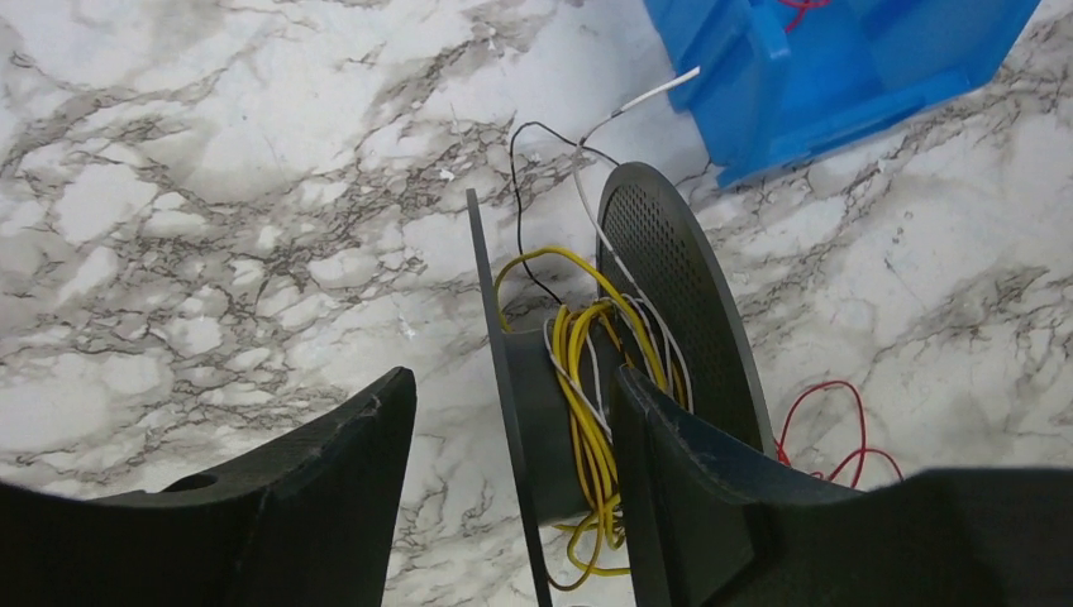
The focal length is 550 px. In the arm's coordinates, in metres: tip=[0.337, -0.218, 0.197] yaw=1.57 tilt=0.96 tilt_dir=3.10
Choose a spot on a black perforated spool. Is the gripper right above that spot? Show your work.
Black perforated spool: pixel (649, 224)
Going straight down, the gripper lands at: (505, 369)
Error right in the image ≈ 0.049 m
Error up in the image ≈ 0.054 m
Image right, in the arm's axes = (cos(yaw), sin(yaw)) = (cos(1.57), sin(1.57)) = (0.001, 1.000)
Image up, in the arm's axes = (-sin(yaw), cos(yaw)) = (-1.000, 0.001)
Move = error right · image right + error up · image up = 0.049 · (0.001, 1.000) + 0.054 · (-1.000, 0.001) = (-0.054, 0.049) m
Target = tip + move = (0.337, -0.218) + (-0.054, 0.049) = (0.283, -0.169) m
Distance to move = √((-0.054)² + 0.049²) = 0.073 m
Lined up (within 0.02 m)? 0.073 ≥ 0.02, so no
